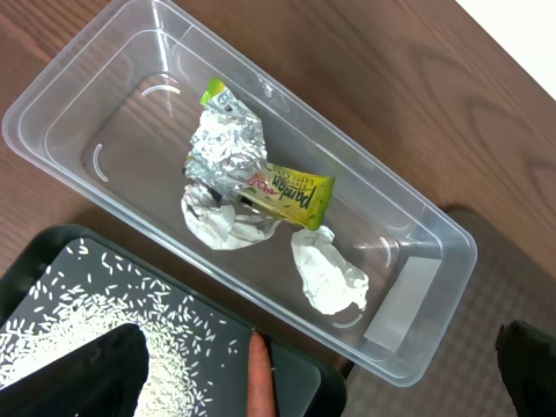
The yellow-green wrapper at <292, 192> is roughly 67 mm across.
The camera sees the yellow-green wrapper at <292, 192> at a depth of 322 mm.
